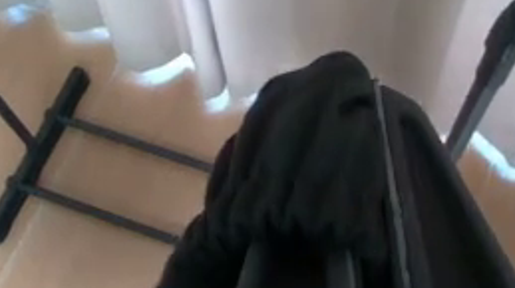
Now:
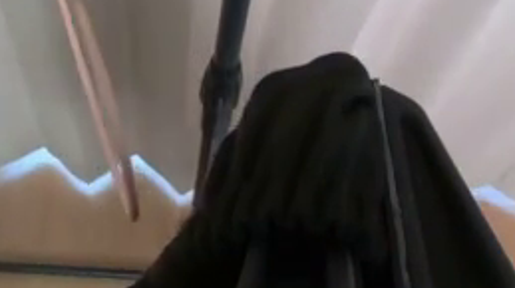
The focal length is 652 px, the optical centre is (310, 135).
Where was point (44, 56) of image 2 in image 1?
out of view
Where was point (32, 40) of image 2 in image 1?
out of view
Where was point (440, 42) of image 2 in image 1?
out of view
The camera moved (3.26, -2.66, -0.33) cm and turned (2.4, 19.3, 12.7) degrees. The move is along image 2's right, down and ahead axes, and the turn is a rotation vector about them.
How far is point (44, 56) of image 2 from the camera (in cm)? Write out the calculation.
Same point in image 1: out of view, so can't triangulate
Depth ≈ 92.4 cm
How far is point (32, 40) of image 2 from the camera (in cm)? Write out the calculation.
Same point in image 1: out of view, so can't triangulate
Depth ≈ 90.3 cm
